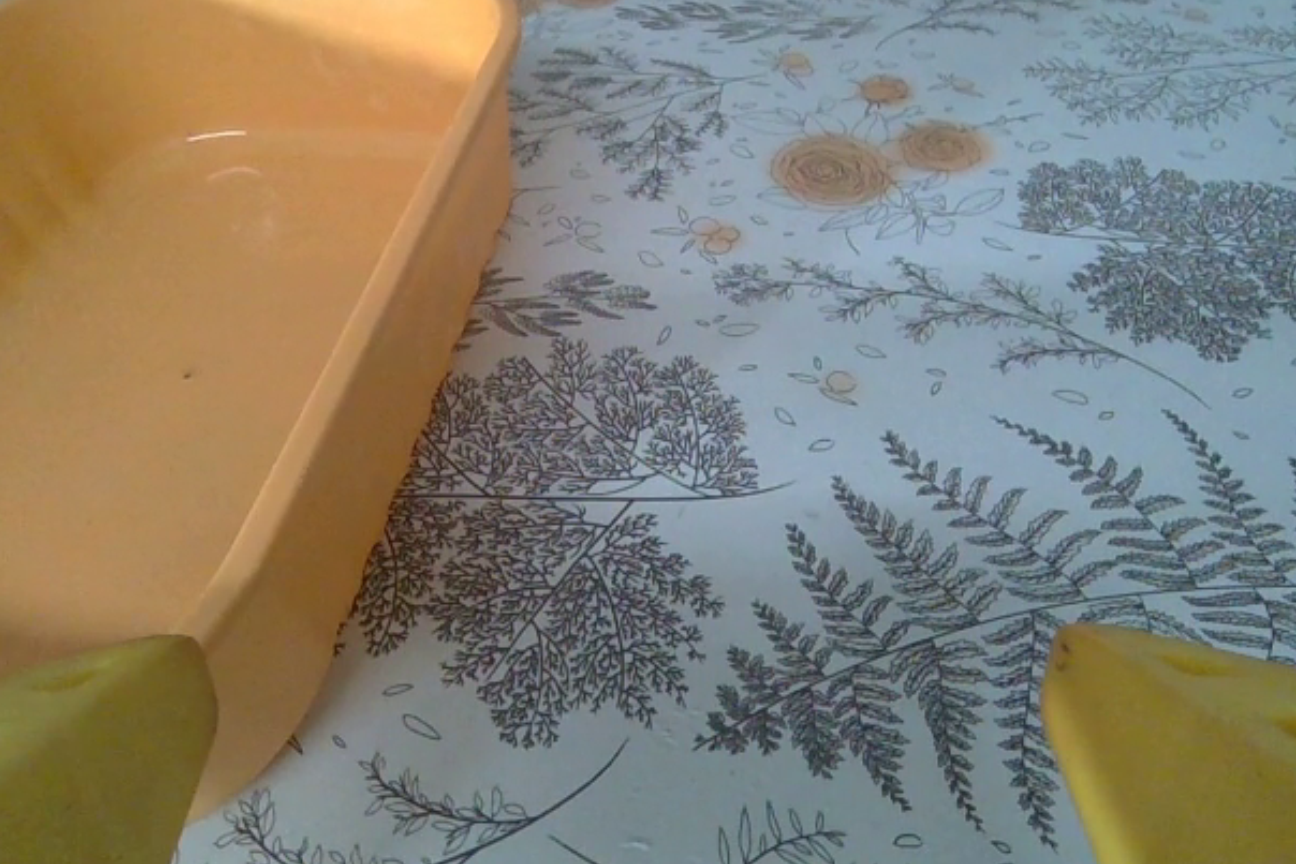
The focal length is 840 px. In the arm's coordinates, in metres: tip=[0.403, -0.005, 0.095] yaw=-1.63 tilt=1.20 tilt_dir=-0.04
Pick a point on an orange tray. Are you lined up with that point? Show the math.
Orange tray: at (217, 179)
Where the gripper would land if lowered straight down: (645, 854)
Offset right in the image ≈ -0.138 m
Offset up in the image ≈ 0.201 m
Image right, in the arm's axes = (cos(yaw), sin(yaw)) = (cos(-1.63), sin(-1.63)) = (-0.059, -0.998)
Image up, in the arm's axes = (-sin(yaw), cos(yaw)) = (0.998, -0.059)
Move = offset right · image right + offset up · image up = -0.138 · (-0.059, -0.998) + 0.201 · (0.998, -0.059) = (0.209, 0.126) m
Target = tip + move = (0.403, -0.005) + (0.209, 0.126) = (0.612, 0.121) m
Length of the move = √(0.209² + 0.126²) = 0.244 m
Lined up (within 0.02 m)? 0.244 ≥ 0.02, so no
